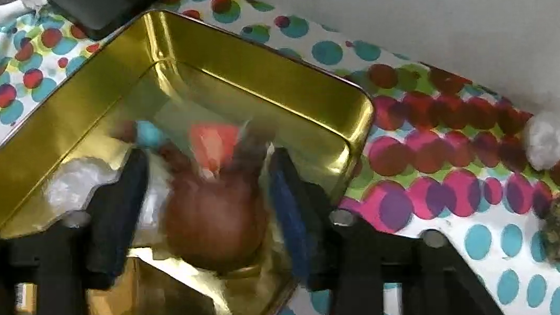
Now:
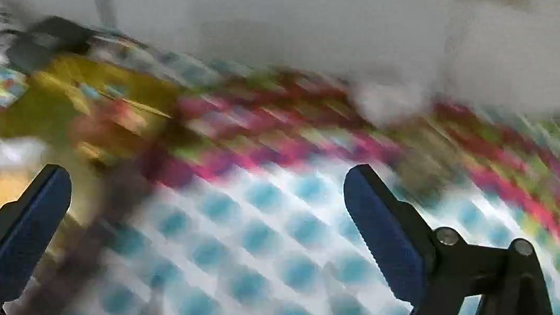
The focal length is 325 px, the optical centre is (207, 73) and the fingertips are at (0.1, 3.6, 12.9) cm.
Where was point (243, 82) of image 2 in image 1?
[391, 75]
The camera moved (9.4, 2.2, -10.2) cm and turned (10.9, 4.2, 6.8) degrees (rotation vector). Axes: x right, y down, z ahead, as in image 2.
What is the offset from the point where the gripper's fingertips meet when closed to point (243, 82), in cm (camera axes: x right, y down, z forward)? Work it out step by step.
In image 1: (391, 75)
Lens distortion: too large to triangulate
Depth ≈ 32.8 cm
Right of the camera = (x - centre x) · depth / focal length = (243 - 207) · 32.8 / 325 = 3.6 cm
Down from the camera = (y - centre y) · depth / focal length = (82 - 73) · 32.8 / 325 = 0.9 cm
Offset = (right, down, depth) - fingertips = (3.6, 0.9, 32.8) - (0.1, 3.6, 12.9) = (3.5, -2.7, 19.9) cm
Would the fingertips close on that exact spot? no
